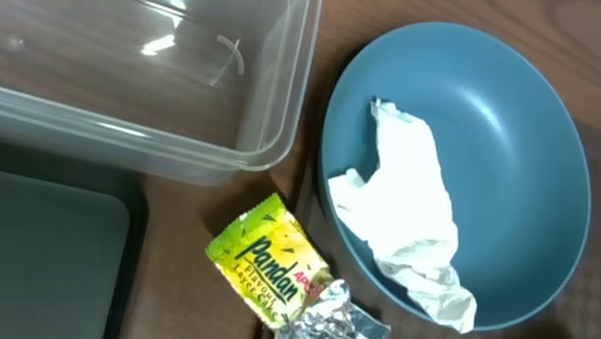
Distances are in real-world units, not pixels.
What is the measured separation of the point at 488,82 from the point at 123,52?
26.1cm

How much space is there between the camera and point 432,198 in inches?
12.83

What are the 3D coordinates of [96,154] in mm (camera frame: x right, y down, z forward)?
(-119, -9, 261)

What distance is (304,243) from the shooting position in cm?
27.9

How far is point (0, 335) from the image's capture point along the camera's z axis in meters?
0.23

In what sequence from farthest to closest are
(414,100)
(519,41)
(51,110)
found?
(519,41) > (414,100) > (51,110)

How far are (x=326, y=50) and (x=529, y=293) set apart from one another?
0.22 meters

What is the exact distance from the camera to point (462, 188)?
354 millimetres

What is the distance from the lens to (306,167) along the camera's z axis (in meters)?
0.32

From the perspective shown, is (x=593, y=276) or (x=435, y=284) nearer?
(x=435, y=284)

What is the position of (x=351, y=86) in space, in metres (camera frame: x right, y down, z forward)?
(0.033, -0.054, 0.313)

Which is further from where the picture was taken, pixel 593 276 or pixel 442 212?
pixel 593 276

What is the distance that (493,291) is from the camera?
1.034ft

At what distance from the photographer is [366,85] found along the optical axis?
0.33m

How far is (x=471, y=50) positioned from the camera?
345 mm

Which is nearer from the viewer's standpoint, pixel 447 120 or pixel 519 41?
pixel 447 120

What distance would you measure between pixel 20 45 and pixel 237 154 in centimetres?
17.3

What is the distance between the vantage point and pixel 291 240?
27.6cm

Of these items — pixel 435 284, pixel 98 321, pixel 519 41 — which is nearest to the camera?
pixel 98 321

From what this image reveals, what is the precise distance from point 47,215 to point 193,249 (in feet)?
0.29

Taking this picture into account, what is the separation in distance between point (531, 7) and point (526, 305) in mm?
270

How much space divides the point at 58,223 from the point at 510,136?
1.054ft

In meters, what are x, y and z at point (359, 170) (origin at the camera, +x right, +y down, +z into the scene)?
(0.040, 0.001, 0.323)
